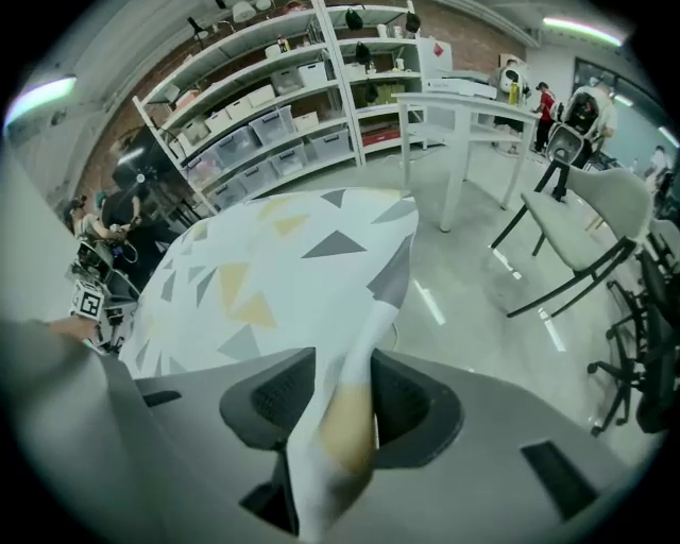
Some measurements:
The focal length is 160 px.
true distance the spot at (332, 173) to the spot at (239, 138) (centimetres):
113.5
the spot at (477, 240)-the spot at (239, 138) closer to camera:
spot at (477, 240)
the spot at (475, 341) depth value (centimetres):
58.5
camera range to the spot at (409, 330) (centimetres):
70.2
